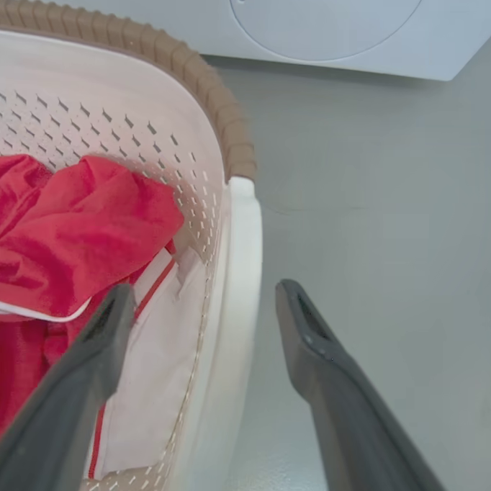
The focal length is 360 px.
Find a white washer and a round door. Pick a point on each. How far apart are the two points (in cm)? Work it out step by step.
White washer: pixel (465, 30), depth ≈ 18.3 cm
Round door: pixel (328, 8), depth ≈ 18.8 cm
Gap across the image ≈ 7.4 cm
Depth gap = 18.8 - 18.3 = 0.5 cm
Straight-line distance = √(gap across the image² + depth gap²) = √(7.4² + 0.5²) = 7.4 cm
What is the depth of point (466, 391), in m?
0.224
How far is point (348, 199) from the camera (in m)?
0.256
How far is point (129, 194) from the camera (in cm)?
18.1
